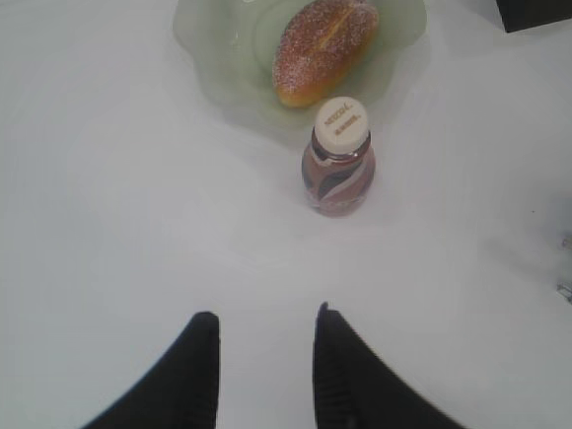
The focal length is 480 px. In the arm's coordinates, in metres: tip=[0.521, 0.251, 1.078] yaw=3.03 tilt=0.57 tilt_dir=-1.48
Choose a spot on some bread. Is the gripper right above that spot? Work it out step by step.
Bread: at (327, 37)
Going straight down, the gripper lands at: (305, 320)
Offset right in the image ≈ 0.021 m
Offset up in the image ≈ 0.231 m
Image right, in the arm's axes = (cos(yaw), sin(yaw)) = (cos(3.03), sin(3.03)) = (-0.994, 0.111)
Image up, in the arm's axes = (-sin(yaw), cos(yaw)) = (-0.111, -0.994)
Move = offset right × image right + offset up × image up = 0.021 × (-0.994, 0.111) + 0.231 × (-0.111, -0.994) = (-0.047, -0.227) m
New position = tip + move = (0.521, 0.251) + (-0.047, -0.227) = (0.474, 0.024) m
Length of the move = √((-0.047)² + (-0.227)²) = 0.232 m
Lined up (within 0.02 m)? 0.232 ≥ 0.02, so no
